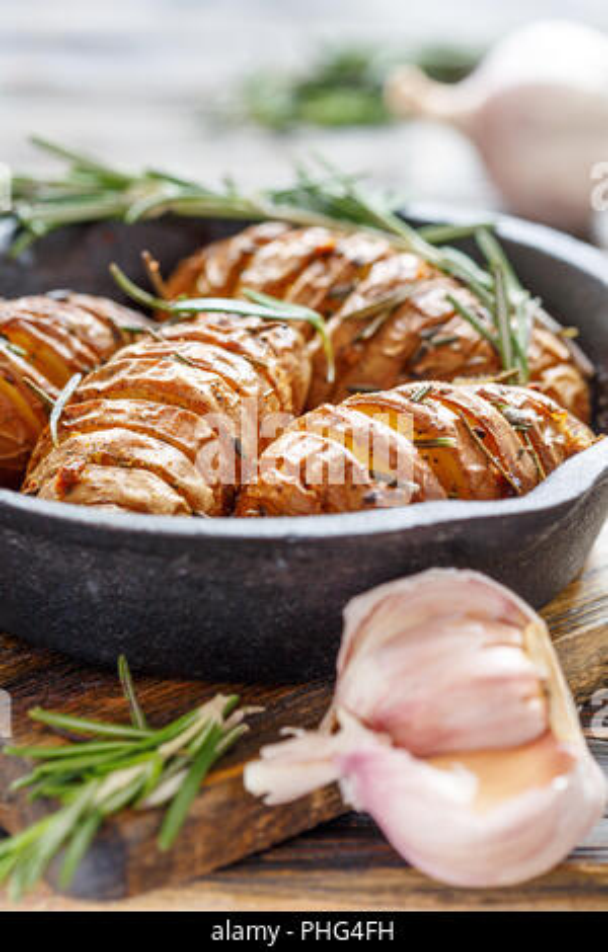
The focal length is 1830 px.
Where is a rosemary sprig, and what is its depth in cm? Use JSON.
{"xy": [296, 209], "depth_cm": 40.9}
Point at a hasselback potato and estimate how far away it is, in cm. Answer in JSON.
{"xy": [386, 337], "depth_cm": 36.3}
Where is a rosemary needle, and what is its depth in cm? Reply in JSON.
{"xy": [232, 306], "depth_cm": 34.0}
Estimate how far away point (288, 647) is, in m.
0.303
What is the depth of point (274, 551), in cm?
28.6
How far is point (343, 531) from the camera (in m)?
0.284
